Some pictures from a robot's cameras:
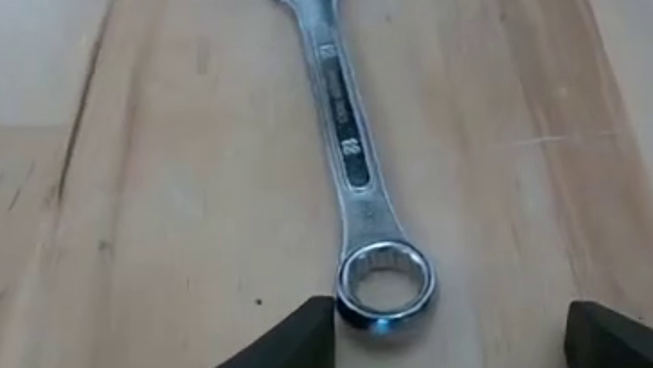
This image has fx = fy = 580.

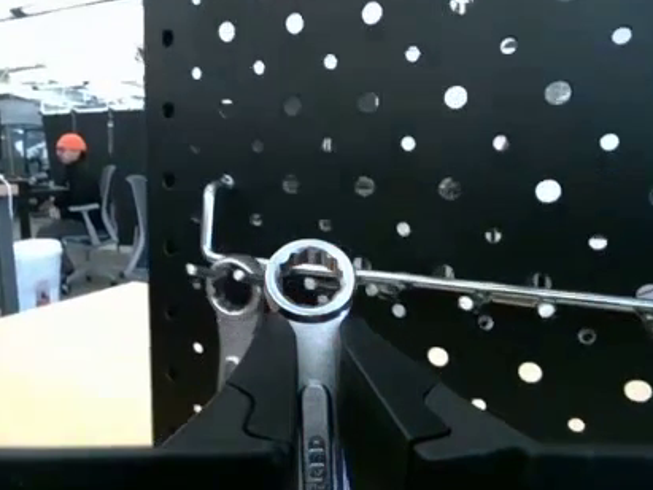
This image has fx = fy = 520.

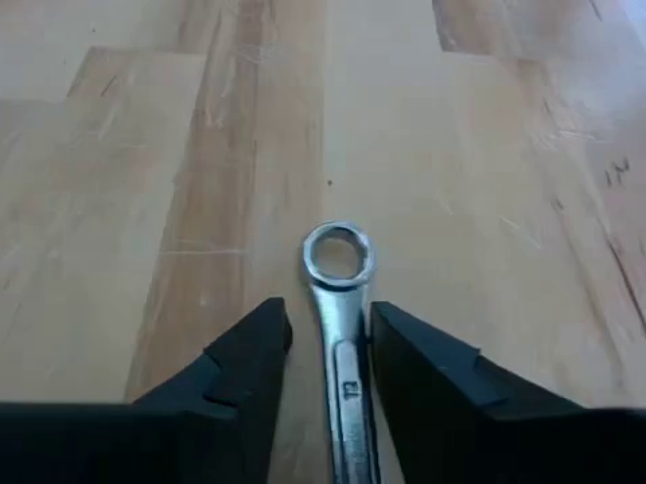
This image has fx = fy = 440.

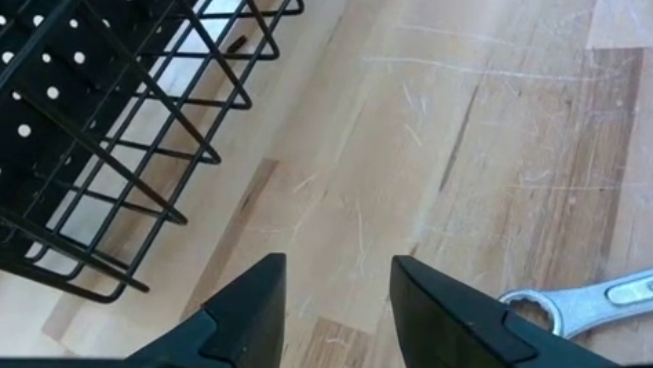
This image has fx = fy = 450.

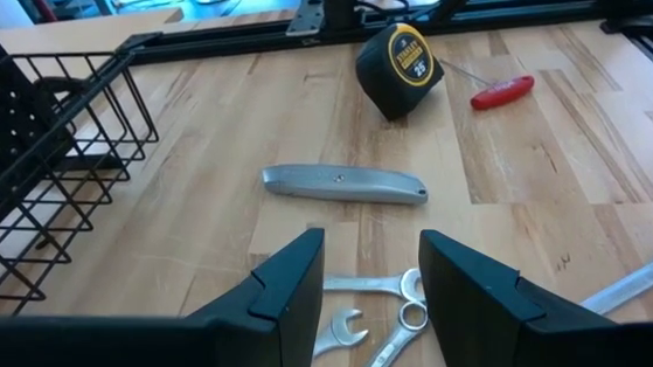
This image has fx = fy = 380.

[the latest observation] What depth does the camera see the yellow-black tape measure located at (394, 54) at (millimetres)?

Looks like 363 millimeters.

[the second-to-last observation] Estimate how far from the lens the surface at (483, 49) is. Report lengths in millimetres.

That's 211 millimeters.

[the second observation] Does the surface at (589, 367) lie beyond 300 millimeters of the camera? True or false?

false

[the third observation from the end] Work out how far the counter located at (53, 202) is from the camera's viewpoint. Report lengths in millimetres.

Roughly 86 millimeters from the viewpoint.

